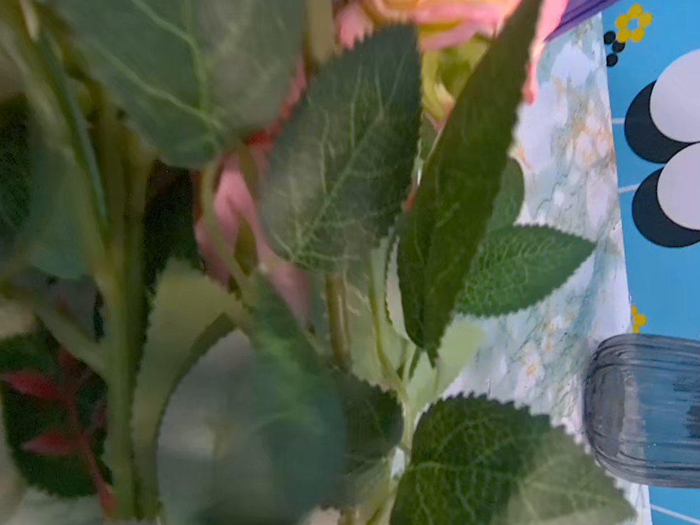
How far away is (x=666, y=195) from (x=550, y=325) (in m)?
0.29

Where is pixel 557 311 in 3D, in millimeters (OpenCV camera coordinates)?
(143, 33, 336)

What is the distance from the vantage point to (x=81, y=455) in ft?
0.28

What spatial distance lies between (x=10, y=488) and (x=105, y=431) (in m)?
0.02

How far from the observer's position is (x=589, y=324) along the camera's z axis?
0.38 metres

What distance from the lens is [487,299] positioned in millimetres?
130

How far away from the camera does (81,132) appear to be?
78 mm

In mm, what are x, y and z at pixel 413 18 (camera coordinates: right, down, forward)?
(15, -55, 123)

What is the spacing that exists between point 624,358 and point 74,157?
0.38m

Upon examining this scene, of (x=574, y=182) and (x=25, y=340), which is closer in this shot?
(x=25, y=340)

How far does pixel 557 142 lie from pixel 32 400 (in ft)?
1.17

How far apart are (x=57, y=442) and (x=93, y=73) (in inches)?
2.33

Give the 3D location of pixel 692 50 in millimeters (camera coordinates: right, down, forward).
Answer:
(331, -190, 490)

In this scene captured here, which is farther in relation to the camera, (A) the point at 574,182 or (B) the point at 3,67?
(A) the point at 574,182

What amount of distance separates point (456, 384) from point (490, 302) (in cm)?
11.7

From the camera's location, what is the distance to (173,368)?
0.288 ft

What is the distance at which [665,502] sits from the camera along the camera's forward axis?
21.30 inches

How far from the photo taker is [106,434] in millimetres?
87

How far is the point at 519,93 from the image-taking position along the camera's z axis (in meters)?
0.08

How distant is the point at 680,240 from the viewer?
0.51 metres
